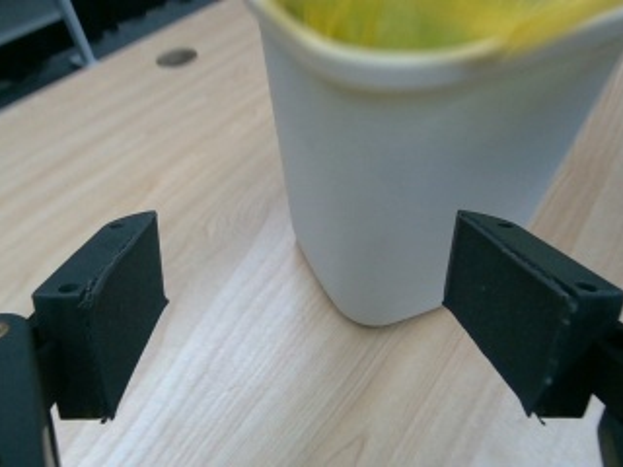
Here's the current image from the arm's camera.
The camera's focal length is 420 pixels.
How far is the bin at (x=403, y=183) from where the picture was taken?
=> 158 millimeters
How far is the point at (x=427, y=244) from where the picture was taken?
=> 186 millimeters
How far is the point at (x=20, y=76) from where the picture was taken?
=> 1860 millimeters
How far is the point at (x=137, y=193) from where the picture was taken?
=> 318 millimeters
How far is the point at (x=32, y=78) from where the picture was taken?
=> 1865 millimeters
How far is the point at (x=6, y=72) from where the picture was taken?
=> 1811 millimeters
